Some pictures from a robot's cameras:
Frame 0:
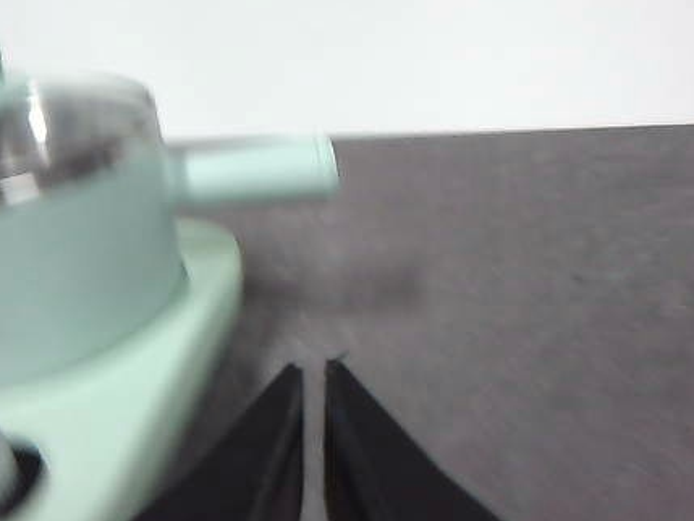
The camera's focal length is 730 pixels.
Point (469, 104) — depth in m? ~0.717 metres.
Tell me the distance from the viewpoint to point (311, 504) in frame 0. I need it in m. ~0.316 metres.
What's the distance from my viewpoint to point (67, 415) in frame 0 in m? ~0.290 metres.
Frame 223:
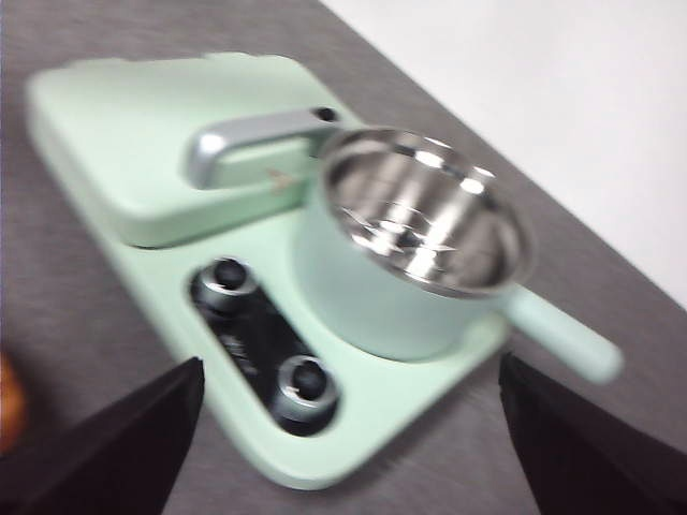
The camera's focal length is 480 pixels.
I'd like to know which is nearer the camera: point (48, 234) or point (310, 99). Point (48, 234).
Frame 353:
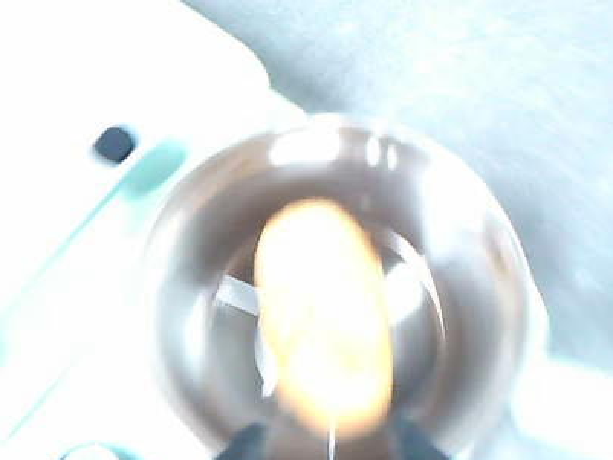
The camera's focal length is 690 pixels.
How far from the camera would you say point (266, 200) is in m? ~0.290 metres.
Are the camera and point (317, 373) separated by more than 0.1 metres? Yes.
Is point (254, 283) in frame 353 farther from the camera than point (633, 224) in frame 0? No.
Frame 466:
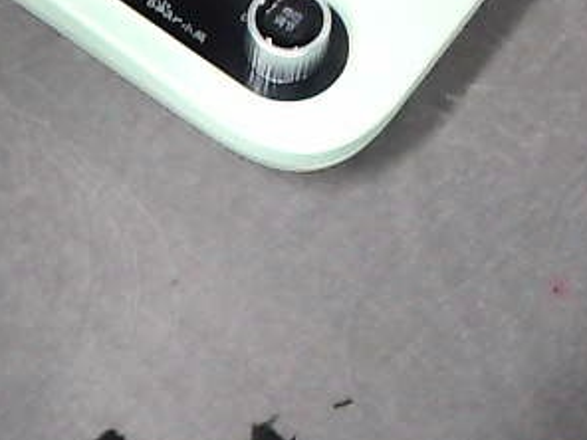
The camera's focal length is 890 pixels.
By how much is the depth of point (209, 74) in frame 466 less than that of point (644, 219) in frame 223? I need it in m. 0.269 metres.
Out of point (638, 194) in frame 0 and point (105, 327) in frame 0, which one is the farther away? Point (638, 194) in frame 0.
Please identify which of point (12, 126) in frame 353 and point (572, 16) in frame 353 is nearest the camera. Point (12, 126) in frame 353.
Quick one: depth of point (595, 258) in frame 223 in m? ~0.629 metres.
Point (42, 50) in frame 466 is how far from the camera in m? ~0.415 metres.
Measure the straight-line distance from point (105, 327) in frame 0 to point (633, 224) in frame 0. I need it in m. ~0.369 metres.
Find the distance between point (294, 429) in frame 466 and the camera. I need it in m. ~0.369 metres.
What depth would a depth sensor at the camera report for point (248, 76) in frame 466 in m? ~0.358 metres.
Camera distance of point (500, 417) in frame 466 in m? ~0.380 metres.
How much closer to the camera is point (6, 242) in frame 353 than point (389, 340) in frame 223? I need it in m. 0.050 metres.
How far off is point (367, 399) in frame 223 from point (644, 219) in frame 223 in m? ~0.502 metres.
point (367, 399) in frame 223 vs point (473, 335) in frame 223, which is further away Point (473, 335) in frame 223.
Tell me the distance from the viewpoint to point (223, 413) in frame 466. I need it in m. ~0.367 metres.
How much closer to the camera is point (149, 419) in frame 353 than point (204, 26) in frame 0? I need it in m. 0.381 metres.
